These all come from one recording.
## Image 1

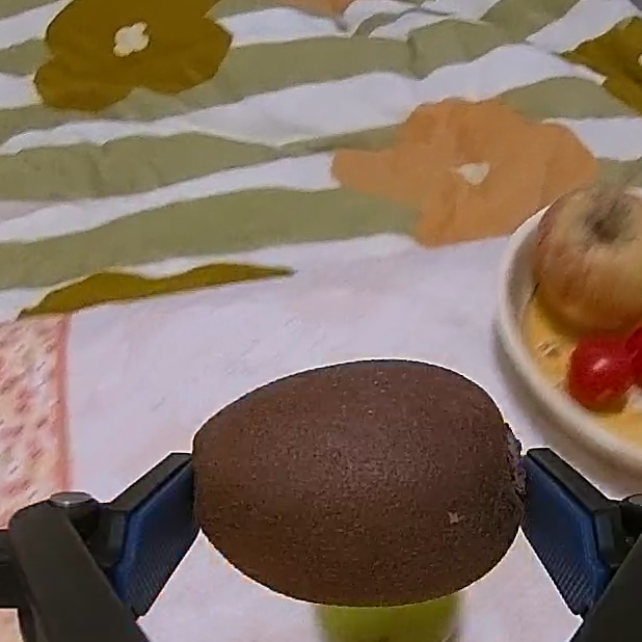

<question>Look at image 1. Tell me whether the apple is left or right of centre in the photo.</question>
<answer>right</answer>
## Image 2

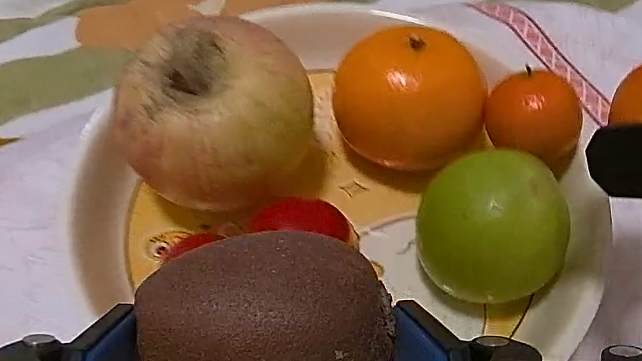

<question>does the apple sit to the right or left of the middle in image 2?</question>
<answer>left</answer>
